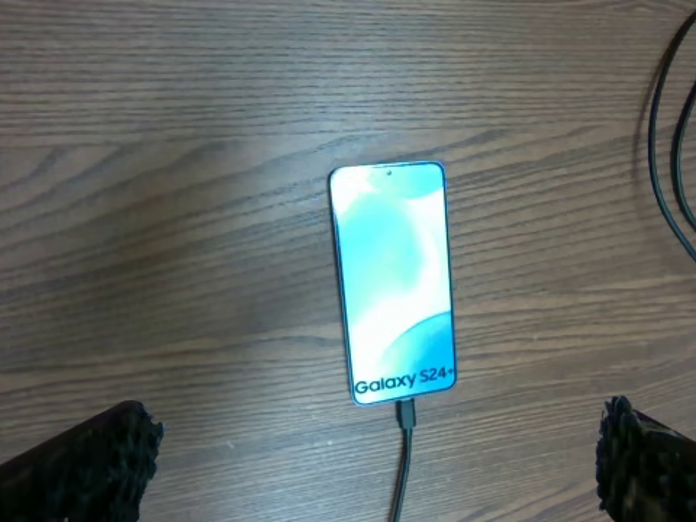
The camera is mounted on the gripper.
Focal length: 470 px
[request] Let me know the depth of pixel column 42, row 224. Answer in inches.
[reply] 10.8 inches.
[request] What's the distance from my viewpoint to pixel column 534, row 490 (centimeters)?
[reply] 36.6 centimeters.
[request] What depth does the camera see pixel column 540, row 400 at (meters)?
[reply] 0.354 meters.
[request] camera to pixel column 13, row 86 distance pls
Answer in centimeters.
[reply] 26.3 centimeters.
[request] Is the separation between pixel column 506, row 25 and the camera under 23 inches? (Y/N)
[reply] Y.
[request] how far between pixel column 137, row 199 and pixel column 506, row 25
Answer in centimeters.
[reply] 26.0 centimeters.
